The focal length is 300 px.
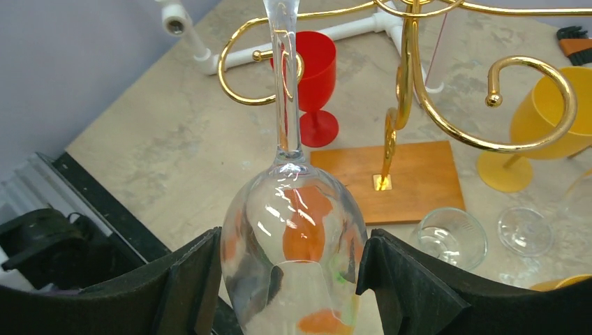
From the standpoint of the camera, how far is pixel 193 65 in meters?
0.626

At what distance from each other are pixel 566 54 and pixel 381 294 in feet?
2.026

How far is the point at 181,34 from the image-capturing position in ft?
1.587

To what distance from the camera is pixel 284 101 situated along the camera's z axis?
111 mm

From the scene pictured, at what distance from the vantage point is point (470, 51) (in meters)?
0.539

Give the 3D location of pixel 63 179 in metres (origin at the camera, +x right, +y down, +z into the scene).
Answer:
(-0.447, 0.015, 0.561)

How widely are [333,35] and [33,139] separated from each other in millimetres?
600

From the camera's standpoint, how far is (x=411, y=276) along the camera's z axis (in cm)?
8.7

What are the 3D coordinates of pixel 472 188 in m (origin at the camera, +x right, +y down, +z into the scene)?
(0.250, 0.025, 0.439)

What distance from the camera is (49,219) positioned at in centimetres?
37.4

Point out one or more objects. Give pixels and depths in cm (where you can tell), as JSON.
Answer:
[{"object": "yellow goblet", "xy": [541, 118], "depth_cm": 29.7}, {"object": "gold rack", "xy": [407, 70], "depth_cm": 21.9}, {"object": "red goblet", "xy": [314, 63], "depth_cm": 41.7}, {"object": "wine glass", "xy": [293, 223]}, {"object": "table", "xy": [174, 139], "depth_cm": 55.6}]

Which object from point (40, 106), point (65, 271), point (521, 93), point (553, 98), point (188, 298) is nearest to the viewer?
point (188, 298)

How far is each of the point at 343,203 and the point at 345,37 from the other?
1.779 ft

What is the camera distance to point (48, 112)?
56.3 cm

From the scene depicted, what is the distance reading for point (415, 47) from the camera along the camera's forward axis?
8.30 inches

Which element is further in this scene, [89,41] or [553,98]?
[89,41]

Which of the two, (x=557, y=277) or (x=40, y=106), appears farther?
(x=40, y=106)

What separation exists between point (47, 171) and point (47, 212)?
0.826 ft
